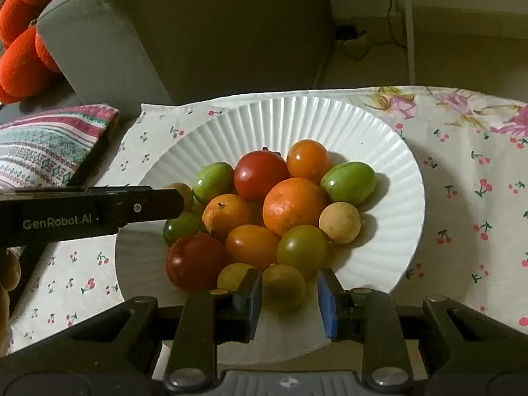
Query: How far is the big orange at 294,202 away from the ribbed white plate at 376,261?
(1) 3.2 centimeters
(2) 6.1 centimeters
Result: 2
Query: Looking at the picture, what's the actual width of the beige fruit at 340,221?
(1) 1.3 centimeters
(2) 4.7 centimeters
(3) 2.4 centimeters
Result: 3
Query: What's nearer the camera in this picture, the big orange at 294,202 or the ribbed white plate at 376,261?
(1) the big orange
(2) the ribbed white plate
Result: 2
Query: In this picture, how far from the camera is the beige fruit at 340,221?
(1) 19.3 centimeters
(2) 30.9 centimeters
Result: 1
